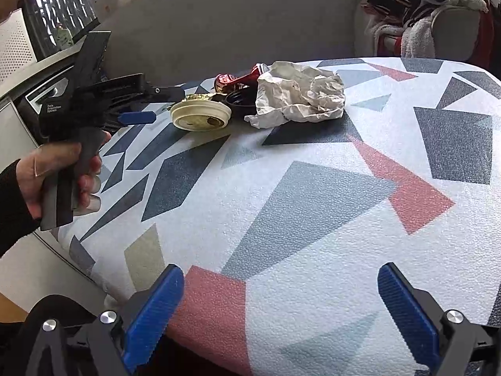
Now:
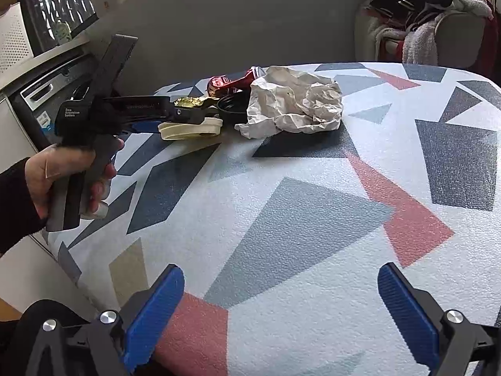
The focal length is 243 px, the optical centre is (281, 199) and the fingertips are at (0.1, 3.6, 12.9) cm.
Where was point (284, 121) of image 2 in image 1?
[291, 111]
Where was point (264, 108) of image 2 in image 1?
[271, 100]
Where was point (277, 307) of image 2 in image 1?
[293, 275]
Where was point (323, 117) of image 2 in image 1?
[327, 106]
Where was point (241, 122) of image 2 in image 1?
[250, 114]
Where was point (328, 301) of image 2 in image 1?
[341, 266]
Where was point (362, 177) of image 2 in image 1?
[366, 157]
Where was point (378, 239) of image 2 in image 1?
[384, 210]
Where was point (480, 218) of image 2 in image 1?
[478, 190]
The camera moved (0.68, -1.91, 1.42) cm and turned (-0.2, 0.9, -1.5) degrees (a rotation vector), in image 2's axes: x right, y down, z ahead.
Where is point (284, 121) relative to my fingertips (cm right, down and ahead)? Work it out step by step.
Match in image 1: (291, 111)
Lens distortion: too large to triangulate
Estimated depth ≈ 25.2 cm
Right of the camera ≈ 0.2 cm
Down from the camera ≈ -8.4 cm
Offset = (right, down, depth) - fingertips = (0.2, -8.4, 25.2) - (0.1, 3.6, 12.9) = (0.1, -12.0, 12.3) cm
Between the fingers? no
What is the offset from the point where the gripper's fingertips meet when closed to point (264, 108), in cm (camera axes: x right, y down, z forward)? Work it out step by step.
Match in image 1: (271, 100)
Lens distortion: small
Corrected for the turn = (271, 100) rotated by (0.2, -0.9, 1.5) degrees = (270, 99)
Disparity in y = 99 - 108 = -9 px, too small to triangulate
Estimated depth ≈ 26.9 cm
Right of the camera ≈ -2.0 cm
Down from the camera ≈ -10.6 cm
Offset = (right, down, depth) - fingertips = (-2.0, -10.6, 26.9) - (0.1, 3.6, 12.9) = (-2.1, -14.2, 14.0) cm
Between the fingers? no
